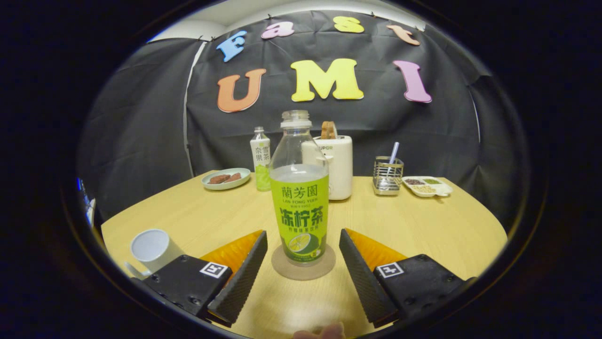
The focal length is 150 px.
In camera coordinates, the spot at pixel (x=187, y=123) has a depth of 0.73 meters.
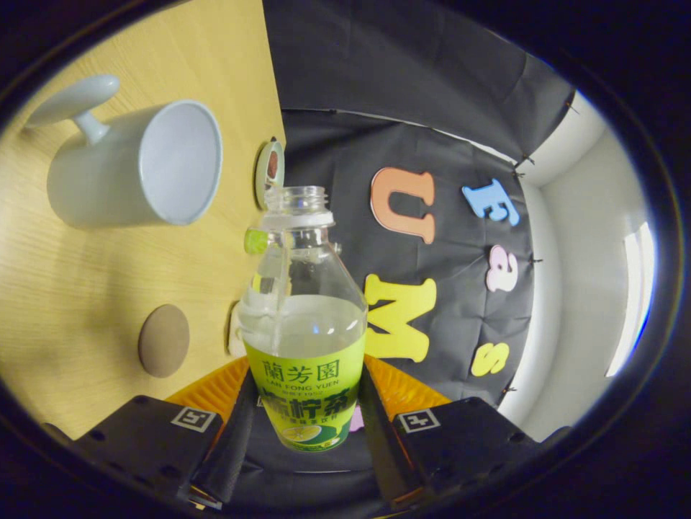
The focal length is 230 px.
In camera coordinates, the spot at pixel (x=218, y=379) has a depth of 0.09 meters.
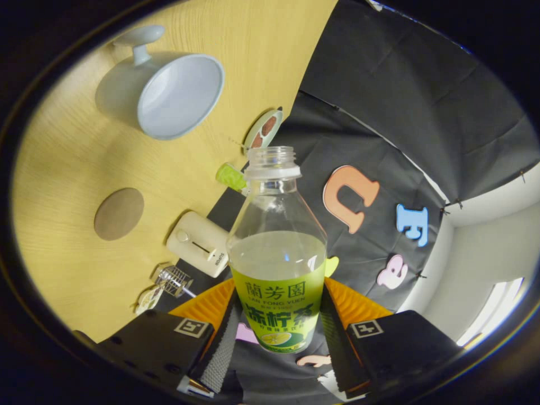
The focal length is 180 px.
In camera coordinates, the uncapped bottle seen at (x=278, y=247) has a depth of 0.09 meters.
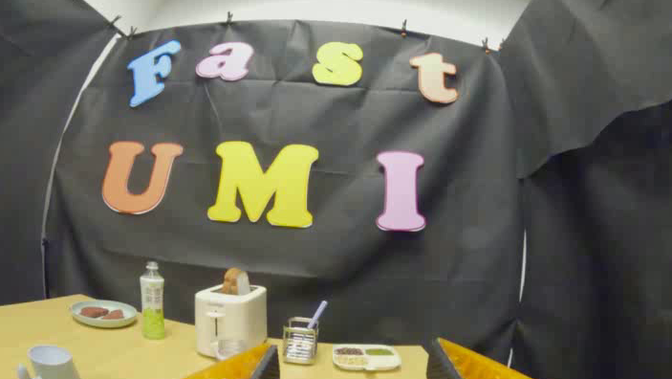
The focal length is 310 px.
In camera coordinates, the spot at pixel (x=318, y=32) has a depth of 1.16 meters.
